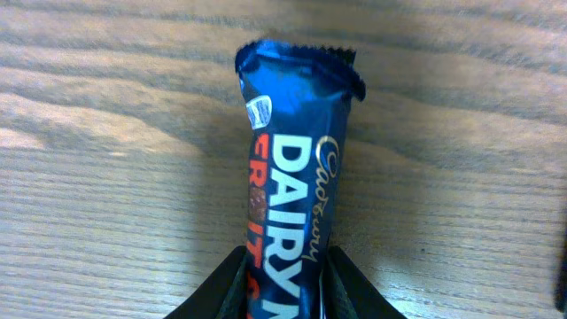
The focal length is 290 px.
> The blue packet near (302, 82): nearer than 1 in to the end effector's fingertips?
No
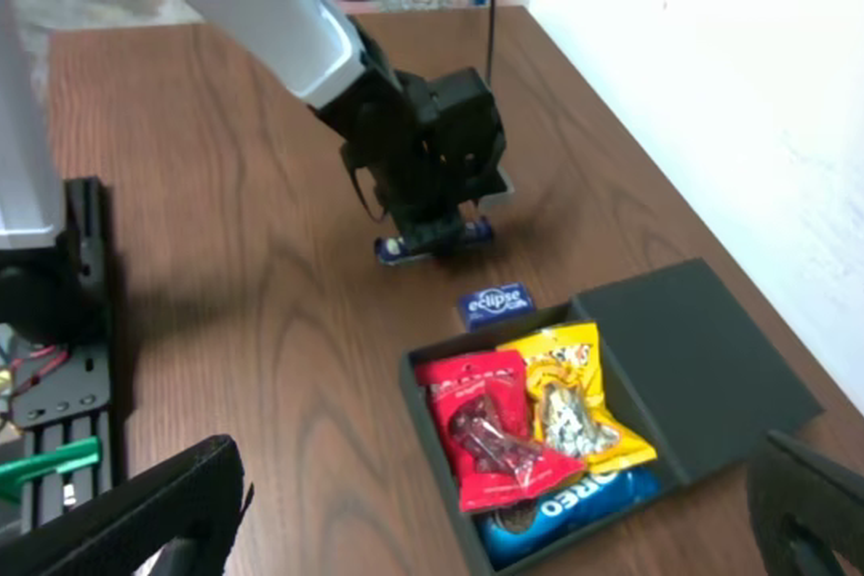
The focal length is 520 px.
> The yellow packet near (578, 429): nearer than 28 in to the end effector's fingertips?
Yes
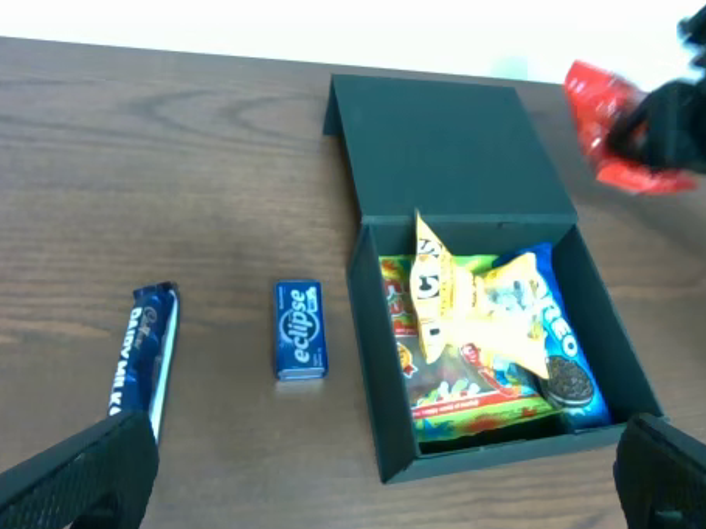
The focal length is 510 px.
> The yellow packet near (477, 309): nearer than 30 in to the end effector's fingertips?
Yes
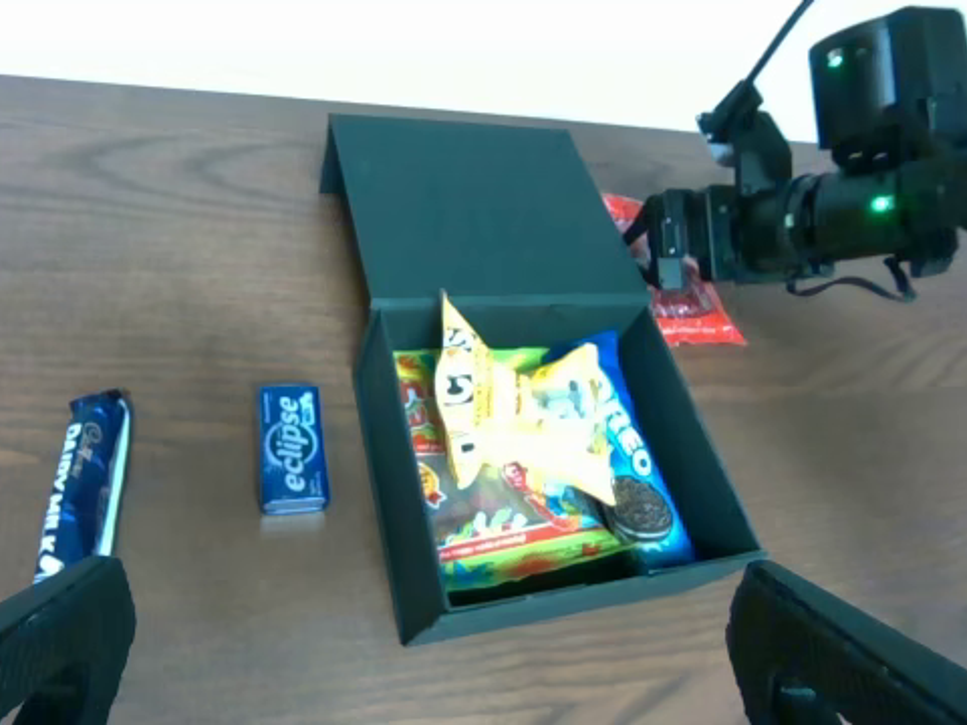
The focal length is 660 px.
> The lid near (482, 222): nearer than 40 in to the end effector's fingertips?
Yes
